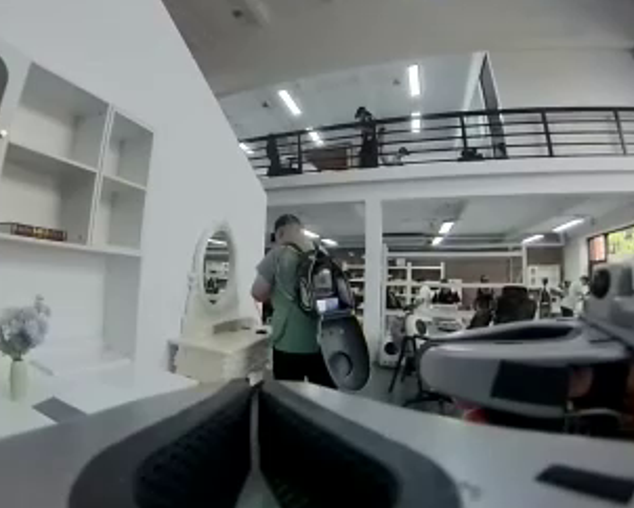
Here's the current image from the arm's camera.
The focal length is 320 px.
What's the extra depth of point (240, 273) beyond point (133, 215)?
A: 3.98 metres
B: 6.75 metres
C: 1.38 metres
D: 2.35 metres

C

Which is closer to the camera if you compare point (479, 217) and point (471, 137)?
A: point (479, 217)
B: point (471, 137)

B

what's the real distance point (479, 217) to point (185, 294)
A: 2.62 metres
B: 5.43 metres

B

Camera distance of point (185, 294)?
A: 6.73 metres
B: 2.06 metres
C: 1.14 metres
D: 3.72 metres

B

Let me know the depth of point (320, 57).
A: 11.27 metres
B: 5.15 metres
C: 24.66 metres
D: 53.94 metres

B

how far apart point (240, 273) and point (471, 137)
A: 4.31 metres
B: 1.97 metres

A

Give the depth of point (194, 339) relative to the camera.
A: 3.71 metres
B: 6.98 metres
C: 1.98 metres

C

